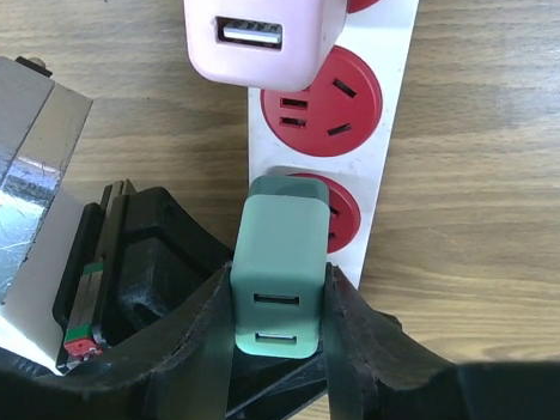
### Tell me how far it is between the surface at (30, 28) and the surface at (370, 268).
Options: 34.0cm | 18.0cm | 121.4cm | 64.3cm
18.0cm

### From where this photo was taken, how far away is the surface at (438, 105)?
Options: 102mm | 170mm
170mm

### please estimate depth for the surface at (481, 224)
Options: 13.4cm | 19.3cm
19.3cm

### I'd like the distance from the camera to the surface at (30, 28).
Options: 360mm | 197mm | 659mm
197mm

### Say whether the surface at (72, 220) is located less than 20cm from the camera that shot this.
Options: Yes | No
Yes

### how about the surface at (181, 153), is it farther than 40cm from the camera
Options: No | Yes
No

